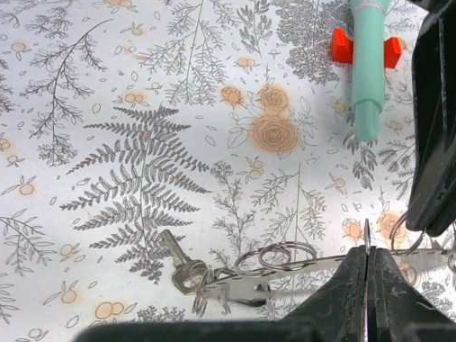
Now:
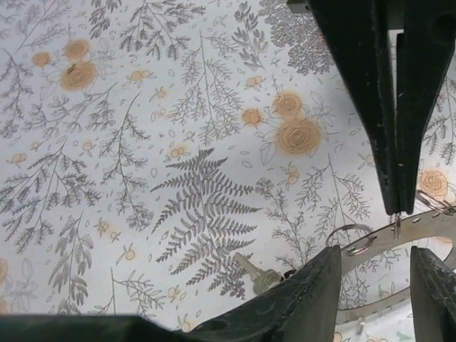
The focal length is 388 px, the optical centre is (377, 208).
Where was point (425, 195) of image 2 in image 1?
[383, 237]
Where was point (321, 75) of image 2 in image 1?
[316, 85]
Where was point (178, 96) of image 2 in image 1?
[156, 42]
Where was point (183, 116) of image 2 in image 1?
[155, 64]
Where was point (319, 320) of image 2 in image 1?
on the gripper
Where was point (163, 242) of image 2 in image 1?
[77, 189]
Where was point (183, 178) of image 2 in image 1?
[131, 128]
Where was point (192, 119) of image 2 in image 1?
[164, 71]
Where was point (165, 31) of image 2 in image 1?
out of view
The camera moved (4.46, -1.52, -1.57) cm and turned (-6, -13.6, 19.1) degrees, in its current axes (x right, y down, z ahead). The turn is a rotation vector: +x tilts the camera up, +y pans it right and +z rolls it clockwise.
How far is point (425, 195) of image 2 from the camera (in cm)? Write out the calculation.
In image 1: (383, 237)
Lens distortion: small
With the camera's turn undone = (383, 237) rotated by (6, 13.6, -19.1) degrees = (478, 178)
Parallax in x = 478 - 425 = 53 px
Pixels from centre = 478 - 377 = 101 px
Depth = (focal length * move right - pixels from centre * move ahead) / parallax = (388 * 4.46 - 101 * (-1.57)) / 53 = (1730.48 - (-158.57)) / 53 = 1889.05 / 53 = 35.6 cm
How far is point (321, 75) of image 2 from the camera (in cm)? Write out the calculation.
In image 1: (316, 85)
Lens distortion: small
With the camera's turn undone = (316, 85) rotated by (6, 13.6, -19.1) degrees = (362, 55)
Parallax in x = 362 - 321 = 41 px
Pixels from centre = 362 - 377 = -15 px
Depth = (focal length * move right - pixels from centre * move ahead) / parallax = (388 * 4.46 - (-15) * (-1.57)) / 41 = (1730.48 - 23.55) / 41 = 1706.93 / 41 = 41.6 cm
